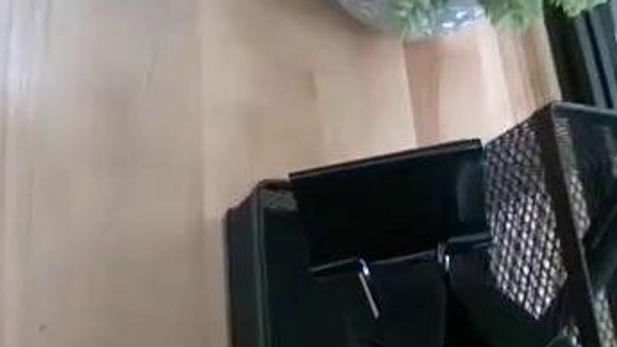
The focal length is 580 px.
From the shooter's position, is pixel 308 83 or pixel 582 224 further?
pixel 308 83

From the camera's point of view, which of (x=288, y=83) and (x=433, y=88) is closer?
(x=288, y=83)

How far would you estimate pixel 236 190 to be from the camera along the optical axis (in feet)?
0.65

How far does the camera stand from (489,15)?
178 millimetres

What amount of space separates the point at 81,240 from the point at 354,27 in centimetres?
13.3

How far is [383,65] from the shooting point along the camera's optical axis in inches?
9.45

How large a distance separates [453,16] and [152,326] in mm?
151

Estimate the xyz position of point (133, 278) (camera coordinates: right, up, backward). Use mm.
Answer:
(-50, -30, -177)

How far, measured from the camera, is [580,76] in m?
0.28

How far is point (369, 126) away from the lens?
0.746ft

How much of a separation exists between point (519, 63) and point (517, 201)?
16.2 cm

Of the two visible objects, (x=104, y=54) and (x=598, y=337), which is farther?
(x=104, y=54)

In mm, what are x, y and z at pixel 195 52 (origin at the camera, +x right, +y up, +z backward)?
(-38, 42, -210)

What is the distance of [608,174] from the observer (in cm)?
14.3

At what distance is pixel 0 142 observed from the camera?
177mm

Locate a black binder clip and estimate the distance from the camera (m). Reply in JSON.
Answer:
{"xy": [390, 204], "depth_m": 0.107}

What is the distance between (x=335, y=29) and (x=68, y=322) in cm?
14.2

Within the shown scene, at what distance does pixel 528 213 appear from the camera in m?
0.14

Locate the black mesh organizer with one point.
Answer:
[600, 267]
